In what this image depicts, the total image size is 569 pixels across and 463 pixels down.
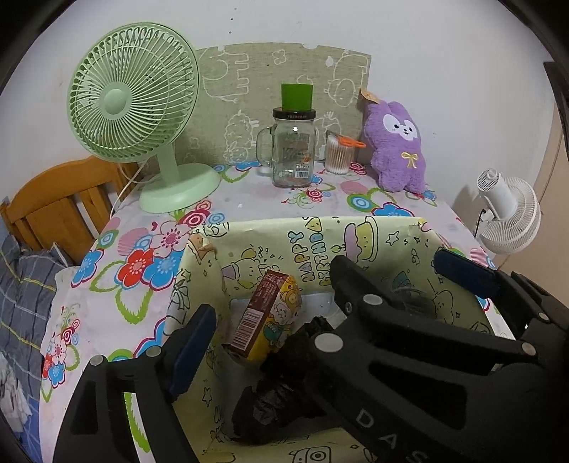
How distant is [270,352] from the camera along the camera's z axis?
13.9cm

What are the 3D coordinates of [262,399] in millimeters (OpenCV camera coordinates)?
(-15, 90, 109)

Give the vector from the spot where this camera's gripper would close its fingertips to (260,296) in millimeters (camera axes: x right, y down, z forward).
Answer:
(-18, -1, 22)

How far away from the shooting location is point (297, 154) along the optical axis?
0.34m

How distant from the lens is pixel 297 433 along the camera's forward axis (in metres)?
0.12

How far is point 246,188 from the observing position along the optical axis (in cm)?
38.3

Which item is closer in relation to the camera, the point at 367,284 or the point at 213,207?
the point at 367,284

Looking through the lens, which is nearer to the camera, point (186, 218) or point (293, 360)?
point (293, 360)

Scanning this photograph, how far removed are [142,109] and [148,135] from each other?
1.66 inches

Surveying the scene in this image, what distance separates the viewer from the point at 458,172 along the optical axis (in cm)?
52.8

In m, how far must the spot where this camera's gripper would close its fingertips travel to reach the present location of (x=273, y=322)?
0.02

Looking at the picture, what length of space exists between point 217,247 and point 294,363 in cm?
9.8

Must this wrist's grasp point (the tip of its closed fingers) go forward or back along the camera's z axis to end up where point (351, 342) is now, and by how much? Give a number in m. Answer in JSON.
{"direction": "back", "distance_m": 0.070}

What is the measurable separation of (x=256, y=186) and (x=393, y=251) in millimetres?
283

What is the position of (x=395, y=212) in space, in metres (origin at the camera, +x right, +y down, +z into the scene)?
(0.188, -0.063, 0.340)

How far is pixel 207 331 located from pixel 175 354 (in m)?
0.03

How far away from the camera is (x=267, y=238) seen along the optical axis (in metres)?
0.16

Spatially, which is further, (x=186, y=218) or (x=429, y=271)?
(x=186, y=218)

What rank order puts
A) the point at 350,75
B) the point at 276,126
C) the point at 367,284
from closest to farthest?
the point at 367,284, the point at 276,126, the point at 350,75

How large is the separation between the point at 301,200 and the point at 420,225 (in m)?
0.22

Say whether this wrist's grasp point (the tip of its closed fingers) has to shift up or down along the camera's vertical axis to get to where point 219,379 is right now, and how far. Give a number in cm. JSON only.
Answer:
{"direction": "down", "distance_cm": 5.8}

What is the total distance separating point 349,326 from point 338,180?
386 mm

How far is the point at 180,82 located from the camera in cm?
18.5

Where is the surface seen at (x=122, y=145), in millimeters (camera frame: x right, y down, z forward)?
(-224, -140, 211)

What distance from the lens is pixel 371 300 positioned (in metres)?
0.07

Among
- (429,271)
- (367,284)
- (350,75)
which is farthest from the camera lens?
(350,75)

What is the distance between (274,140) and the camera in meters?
0.33
